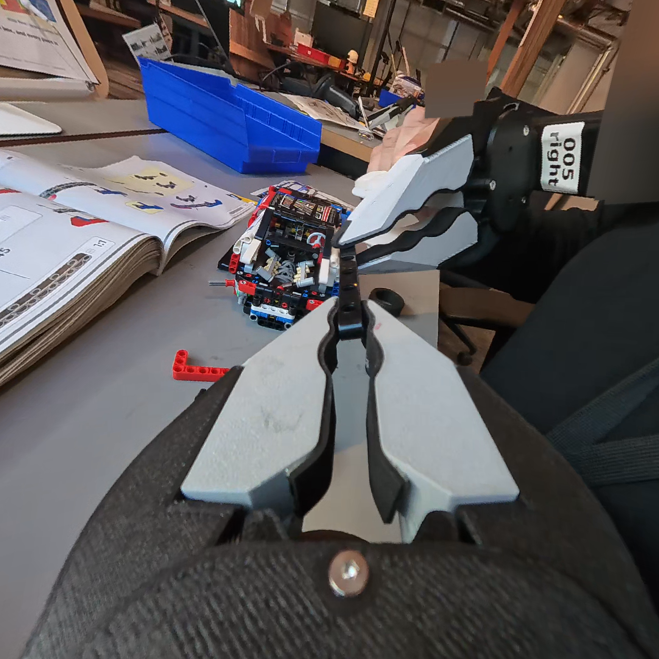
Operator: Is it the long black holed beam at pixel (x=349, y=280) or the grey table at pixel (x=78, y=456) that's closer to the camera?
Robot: long black holed beam
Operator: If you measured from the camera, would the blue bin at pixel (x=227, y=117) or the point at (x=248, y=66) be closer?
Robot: blue bin at pixel (x=227, y=117)
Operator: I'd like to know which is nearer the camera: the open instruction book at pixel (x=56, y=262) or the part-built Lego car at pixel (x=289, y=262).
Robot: open instruction book
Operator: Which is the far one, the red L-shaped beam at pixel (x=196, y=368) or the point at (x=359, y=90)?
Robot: point at (x=359, y=90)
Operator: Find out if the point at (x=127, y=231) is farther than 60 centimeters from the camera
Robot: No.
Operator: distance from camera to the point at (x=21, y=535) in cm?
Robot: 16.2
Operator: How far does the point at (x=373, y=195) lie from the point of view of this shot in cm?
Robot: 17.6
